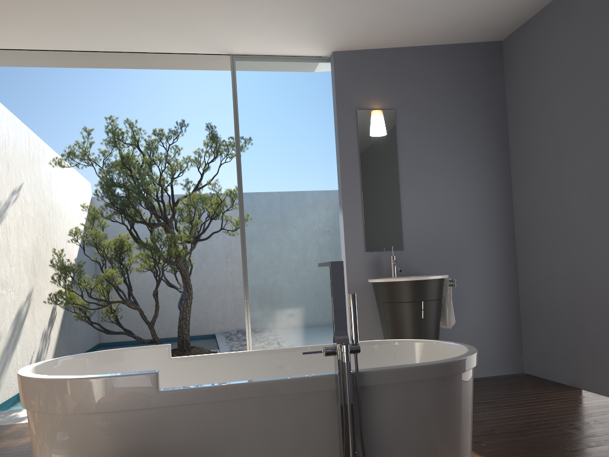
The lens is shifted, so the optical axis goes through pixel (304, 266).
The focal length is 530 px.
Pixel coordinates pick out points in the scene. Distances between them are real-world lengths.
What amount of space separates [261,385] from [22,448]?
2371mm

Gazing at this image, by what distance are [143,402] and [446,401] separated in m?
1.25

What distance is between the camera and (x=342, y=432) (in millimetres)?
2041

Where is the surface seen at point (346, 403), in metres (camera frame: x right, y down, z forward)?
(0.16, 0.53, 2.05)

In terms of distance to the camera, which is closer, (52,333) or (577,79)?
(577,79)

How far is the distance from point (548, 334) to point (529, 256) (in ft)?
2.36

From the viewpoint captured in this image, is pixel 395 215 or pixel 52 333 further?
pixel 52 333

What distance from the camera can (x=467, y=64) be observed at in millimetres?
4915

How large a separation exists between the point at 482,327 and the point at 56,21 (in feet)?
14.1

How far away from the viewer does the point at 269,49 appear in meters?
4.53

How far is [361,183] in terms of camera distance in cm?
468

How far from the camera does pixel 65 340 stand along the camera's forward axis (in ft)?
24.4

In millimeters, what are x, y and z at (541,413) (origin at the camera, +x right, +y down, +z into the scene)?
(1614, 1002, 3582)

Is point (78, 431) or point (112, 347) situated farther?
point (112, 347)

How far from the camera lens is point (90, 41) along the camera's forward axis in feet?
13.8

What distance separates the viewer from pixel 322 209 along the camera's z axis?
4.72 metres

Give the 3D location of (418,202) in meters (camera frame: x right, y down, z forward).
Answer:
(1.03, -0.59, 4.78)

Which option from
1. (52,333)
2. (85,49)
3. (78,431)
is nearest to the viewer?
(78,431)

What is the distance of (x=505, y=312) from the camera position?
4921mm

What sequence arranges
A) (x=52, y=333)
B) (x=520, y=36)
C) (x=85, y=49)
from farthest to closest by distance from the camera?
(x=52, y=333) → (x=520, y=36) → (x=85, y=49)

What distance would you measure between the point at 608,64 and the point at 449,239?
5.94 feet

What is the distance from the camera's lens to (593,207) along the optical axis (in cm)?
397

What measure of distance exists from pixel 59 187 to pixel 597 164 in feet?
22.3
